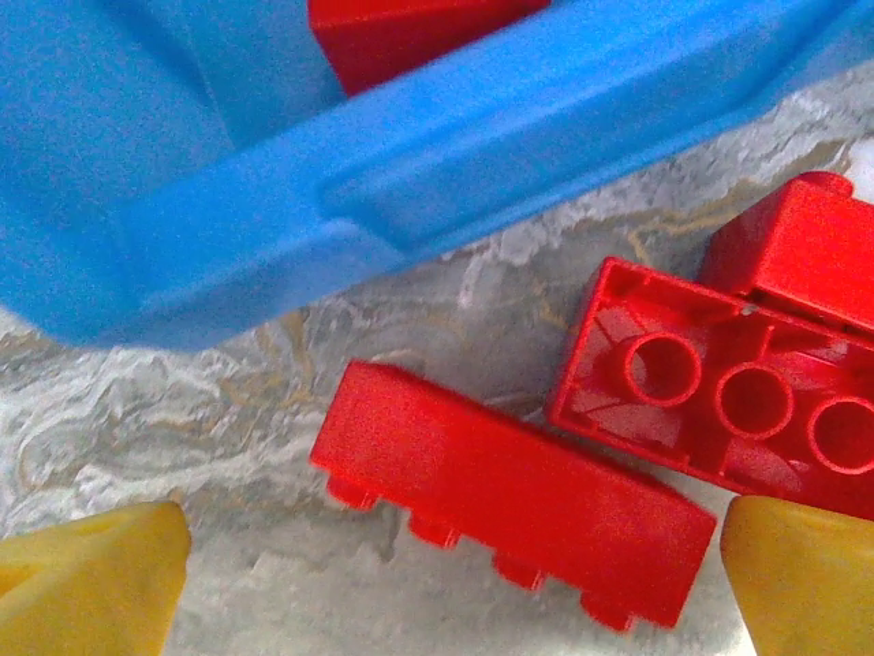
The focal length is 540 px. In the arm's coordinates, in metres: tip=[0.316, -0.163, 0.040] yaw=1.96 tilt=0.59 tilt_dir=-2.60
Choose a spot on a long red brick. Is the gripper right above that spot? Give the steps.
Long red brick: at (514, 498)
Going straight down, the gripper lands at: (451, 530)
Error right in the picture ≈ 0.011 m
Error up in the picture ≈ 0.006 m
Picture right, in the arm's axes = (cos(yaw), sin(yaw)) = (cos(1.96), sin(1.96)) = (-0.379, 0.925)
Picture up, in the arm's axes = (-sin(yaw), cos(yaw)) = (-0.925, -0.379)
Move = error right × picture right + error up × picture up = 0.011 × (-0.379, 0.925) + 0.006 × (-0.925, -0.379) = (-0.010, 0.008) m
Goal = tip + move = (0.316, -0.163) + (-0.010, 0.008) = (0.306, -0.155) m
Distance to move = √((-0.010)² + 0.008²) = 0.013 m
Lined up (within 0.02 m)? 0.013 < 0.02, so yes
